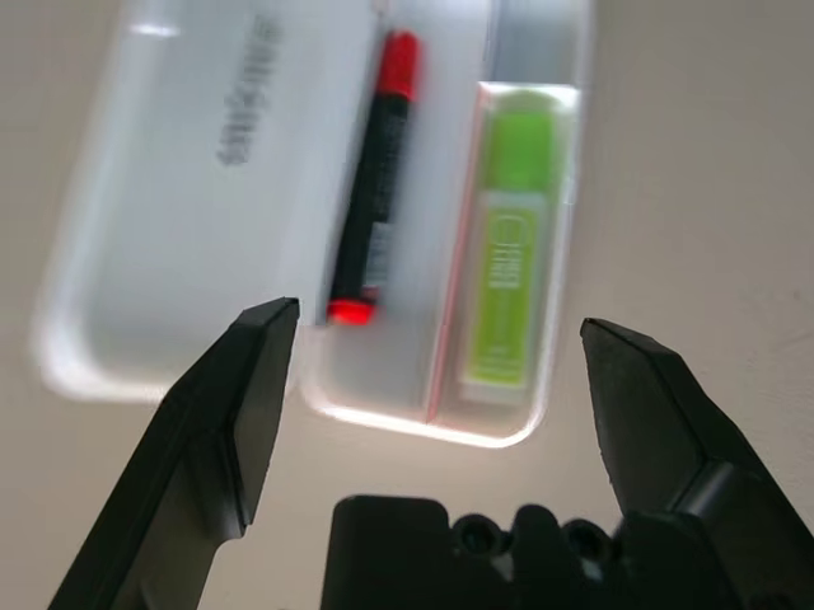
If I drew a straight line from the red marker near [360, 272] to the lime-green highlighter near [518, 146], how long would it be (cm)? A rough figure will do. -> about 8cm
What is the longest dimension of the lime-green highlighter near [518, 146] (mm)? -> about 114mm
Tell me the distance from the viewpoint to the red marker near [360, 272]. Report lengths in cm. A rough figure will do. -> about 19cm
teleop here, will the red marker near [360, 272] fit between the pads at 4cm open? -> yes
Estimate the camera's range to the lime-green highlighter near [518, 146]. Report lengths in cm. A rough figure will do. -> about 19cm
